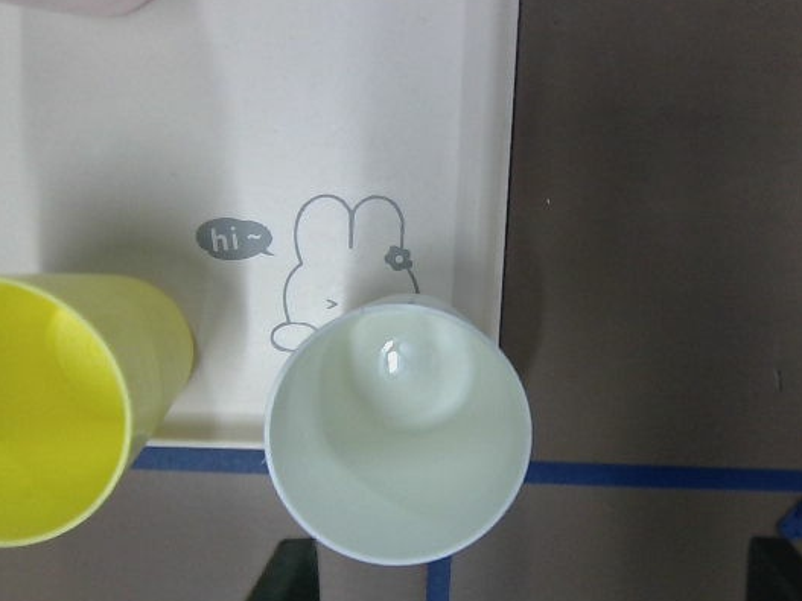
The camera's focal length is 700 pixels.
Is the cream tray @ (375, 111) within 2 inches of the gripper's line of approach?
No.
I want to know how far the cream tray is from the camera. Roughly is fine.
9 inches from the camera.
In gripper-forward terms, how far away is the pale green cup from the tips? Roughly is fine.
3 inches more.
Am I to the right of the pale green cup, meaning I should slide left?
Yes.
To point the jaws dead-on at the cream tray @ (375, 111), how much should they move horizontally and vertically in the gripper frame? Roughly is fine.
You'd move 2 inches left and 4 inches up.
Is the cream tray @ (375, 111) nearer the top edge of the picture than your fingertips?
Yes.
